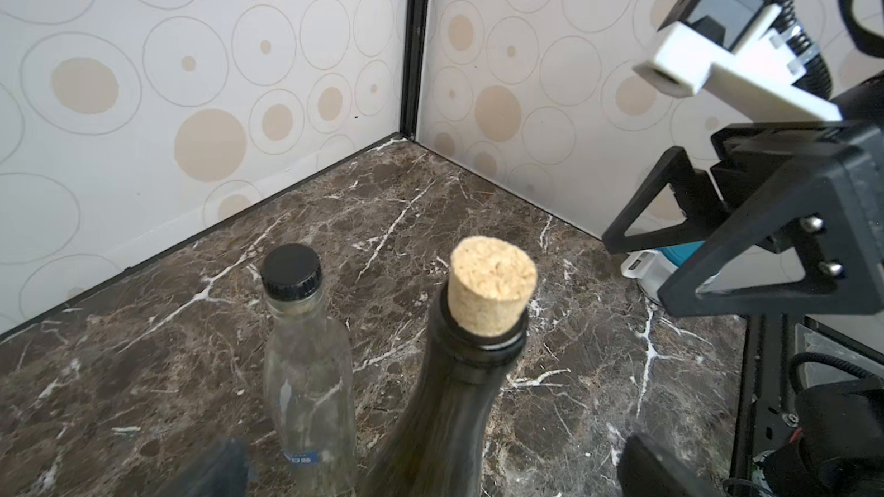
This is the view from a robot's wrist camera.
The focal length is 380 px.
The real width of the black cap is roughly 2.8cm.
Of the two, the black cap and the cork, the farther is the black cap.
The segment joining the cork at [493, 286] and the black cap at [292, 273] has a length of 12.6cm.
